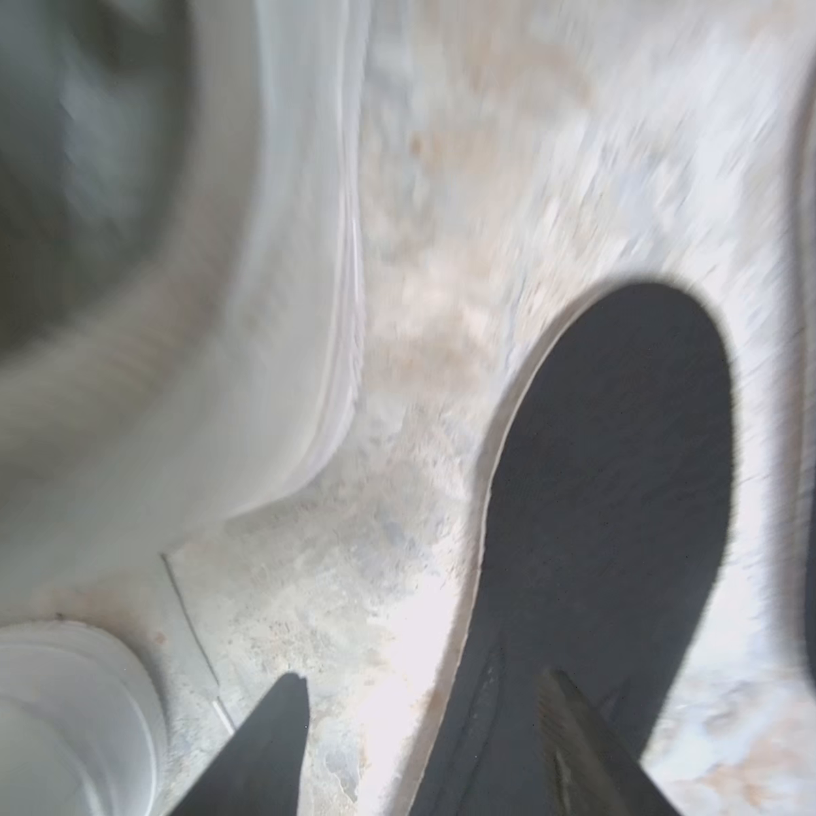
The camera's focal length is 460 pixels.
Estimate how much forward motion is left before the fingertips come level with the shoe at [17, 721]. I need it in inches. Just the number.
0.5
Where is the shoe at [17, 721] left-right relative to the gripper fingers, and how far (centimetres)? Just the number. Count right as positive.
-11.0
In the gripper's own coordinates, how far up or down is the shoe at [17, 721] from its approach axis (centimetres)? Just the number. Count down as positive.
3.3
